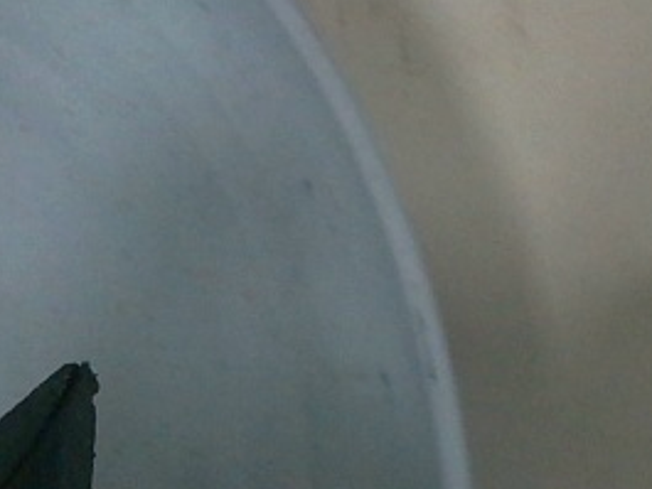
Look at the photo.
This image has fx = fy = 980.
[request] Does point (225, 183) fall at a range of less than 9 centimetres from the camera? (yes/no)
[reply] no
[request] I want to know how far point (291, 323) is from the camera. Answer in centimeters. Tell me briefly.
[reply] 13.1 centimetres.
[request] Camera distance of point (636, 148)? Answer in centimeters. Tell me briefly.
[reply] Approximately 13.1 centimetres.
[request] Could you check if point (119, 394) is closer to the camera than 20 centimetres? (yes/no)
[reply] yes
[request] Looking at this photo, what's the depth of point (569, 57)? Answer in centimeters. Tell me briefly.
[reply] Approximately 13.4 centimetres.
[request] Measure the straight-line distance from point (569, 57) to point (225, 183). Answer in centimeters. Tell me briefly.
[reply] Somewhere around 5.1 centimetres.
